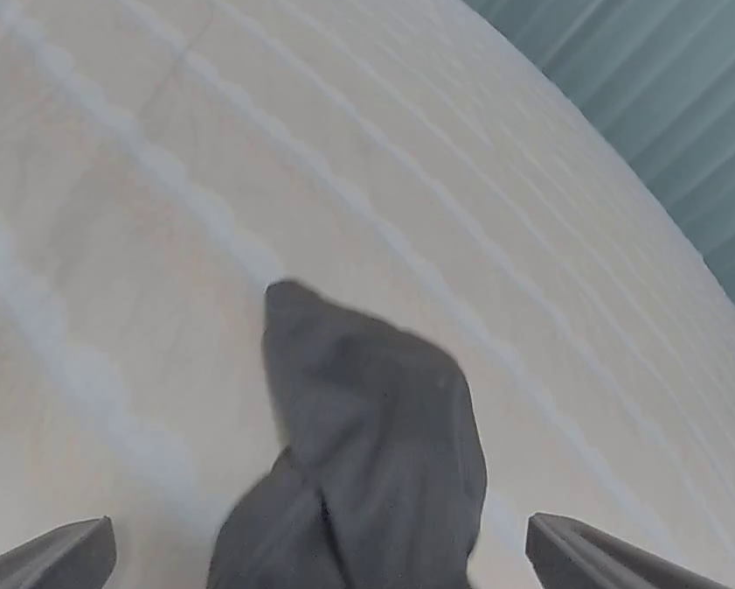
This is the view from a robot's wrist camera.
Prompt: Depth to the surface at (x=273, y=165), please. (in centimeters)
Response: 20.4cm

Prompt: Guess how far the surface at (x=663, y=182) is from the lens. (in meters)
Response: 1.190m

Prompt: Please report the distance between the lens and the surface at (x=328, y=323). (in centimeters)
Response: 15.9cm

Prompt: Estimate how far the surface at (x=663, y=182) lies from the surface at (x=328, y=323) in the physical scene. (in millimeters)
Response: 1394mm

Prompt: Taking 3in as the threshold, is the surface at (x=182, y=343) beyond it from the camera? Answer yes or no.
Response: yes

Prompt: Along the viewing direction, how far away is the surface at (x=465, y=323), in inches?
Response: 8.7in

